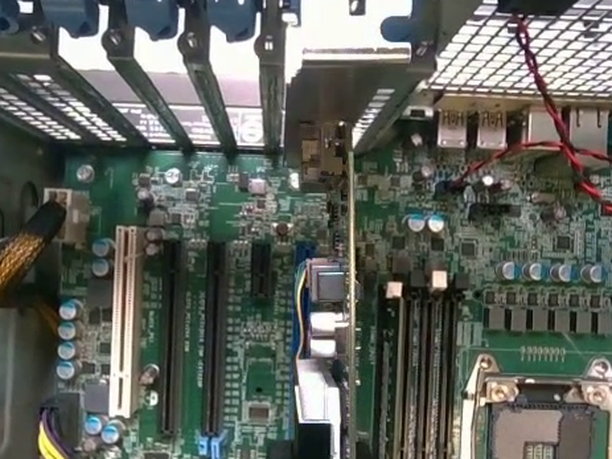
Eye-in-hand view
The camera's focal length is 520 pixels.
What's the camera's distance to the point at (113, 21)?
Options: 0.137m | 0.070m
0.137m
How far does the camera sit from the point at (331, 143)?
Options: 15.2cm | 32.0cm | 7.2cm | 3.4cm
15.2cm
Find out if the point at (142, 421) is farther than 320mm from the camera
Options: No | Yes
No
